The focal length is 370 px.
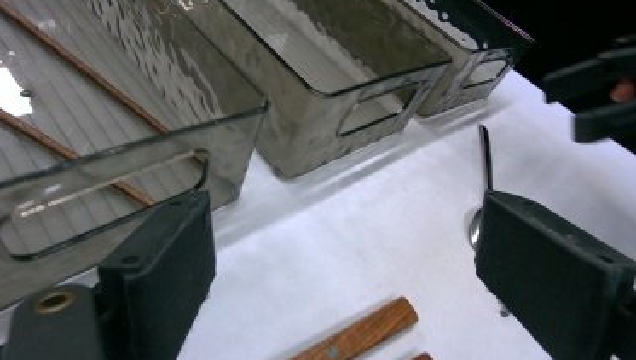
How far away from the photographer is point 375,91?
0.24m

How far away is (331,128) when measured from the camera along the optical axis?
0.769ft

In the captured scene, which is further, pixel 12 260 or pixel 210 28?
pixel 210 28

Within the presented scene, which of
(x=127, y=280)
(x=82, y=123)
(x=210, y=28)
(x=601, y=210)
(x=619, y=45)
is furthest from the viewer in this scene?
(x=601, y=210)

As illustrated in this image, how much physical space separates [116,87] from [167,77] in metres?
0.04

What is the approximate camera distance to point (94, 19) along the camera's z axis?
0.30 meters

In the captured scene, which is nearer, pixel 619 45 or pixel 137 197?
pixel 137 197

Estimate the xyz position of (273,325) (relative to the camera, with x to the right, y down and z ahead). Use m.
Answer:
(-0.023, 0.074, 0.188)

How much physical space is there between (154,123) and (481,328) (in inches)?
9.68

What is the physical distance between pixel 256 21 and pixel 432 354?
0.34 m

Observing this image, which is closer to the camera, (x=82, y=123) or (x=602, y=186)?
(x=82, y=123)

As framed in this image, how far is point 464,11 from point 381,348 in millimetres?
407

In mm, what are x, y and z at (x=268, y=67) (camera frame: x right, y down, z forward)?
(-29, -66, 218)

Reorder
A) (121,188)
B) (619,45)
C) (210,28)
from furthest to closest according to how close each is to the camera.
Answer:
1. (619,45)
2. (210,28)
3. (121,188)

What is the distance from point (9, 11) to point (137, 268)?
0.30 metres

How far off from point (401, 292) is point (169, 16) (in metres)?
0.22

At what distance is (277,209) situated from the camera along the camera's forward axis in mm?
237

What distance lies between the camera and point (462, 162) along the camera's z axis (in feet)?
1.12

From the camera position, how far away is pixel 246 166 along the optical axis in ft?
0.68

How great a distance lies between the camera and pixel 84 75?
252mm

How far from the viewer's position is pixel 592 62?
0.942ft

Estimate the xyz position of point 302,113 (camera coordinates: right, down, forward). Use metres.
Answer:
(-0.009, -0.038, 0.212)

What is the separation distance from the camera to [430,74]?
27.9 centimetres
